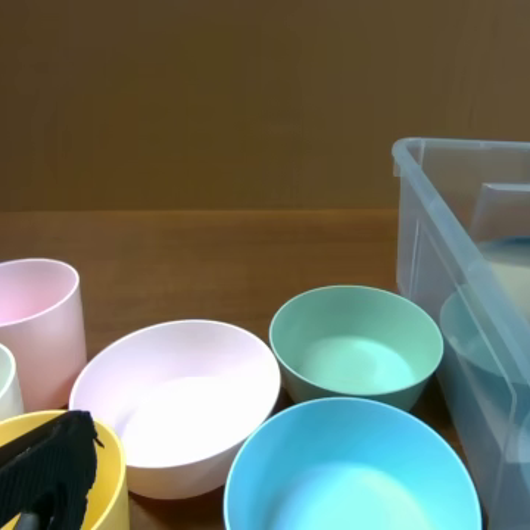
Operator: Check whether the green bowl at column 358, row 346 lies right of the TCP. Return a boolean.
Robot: true
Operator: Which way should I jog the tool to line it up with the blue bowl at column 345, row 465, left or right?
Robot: right
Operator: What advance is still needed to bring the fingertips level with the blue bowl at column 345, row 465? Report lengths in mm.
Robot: 128 millimetres
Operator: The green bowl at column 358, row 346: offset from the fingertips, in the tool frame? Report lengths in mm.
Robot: right by 24 millimetres / down by 154 millimetres / forward by 244 millimetres
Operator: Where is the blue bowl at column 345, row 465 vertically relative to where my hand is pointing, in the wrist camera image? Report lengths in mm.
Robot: down by 155 millimetres
